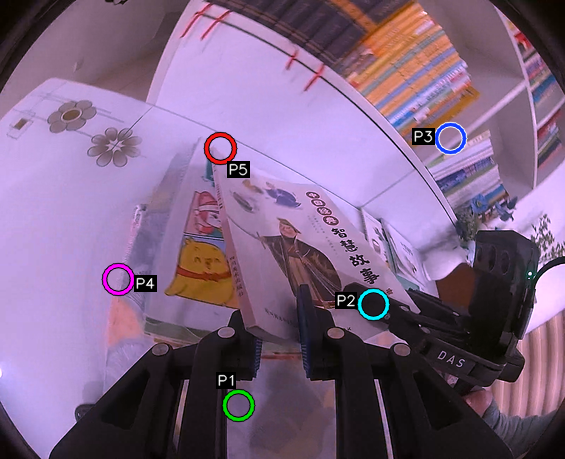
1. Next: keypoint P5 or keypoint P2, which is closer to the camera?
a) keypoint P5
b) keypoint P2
b
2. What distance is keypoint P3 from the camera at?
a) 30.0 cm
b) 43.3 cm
a
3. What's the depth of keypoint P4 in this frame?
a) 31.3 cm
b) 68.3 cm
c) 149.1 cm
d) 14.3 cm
d
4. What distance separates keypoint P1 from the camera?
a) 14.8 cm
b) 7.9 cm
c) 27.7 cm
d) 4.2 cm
a
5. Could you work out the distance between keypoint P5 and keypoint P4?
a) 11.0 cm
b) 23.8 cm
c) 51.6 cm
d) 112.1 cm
b
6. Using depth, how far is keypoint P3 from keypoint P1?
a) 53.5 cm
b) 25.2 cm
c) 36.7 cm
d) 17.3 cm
a
